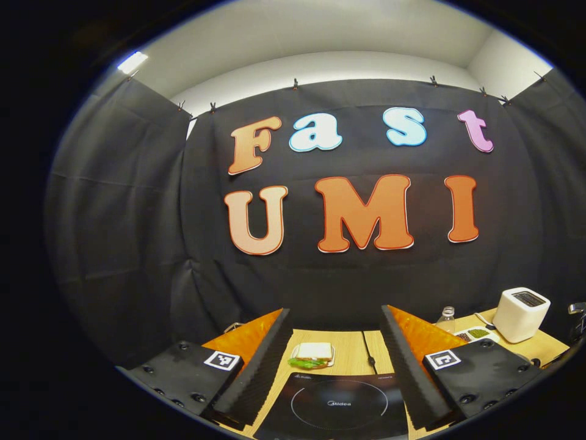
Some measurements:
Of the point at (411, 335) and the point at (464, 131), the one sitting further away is the point at (464, 131).
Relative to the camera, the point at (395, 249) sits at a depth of 59.9cm.
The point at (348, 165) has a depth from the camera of 67.9cm.
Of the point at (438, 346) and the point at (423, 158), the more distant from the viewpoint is the point at (423, 158).
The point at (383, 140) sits 63.9cm from the camera.
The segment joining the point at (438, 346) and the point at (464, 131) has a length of 96.3cm.
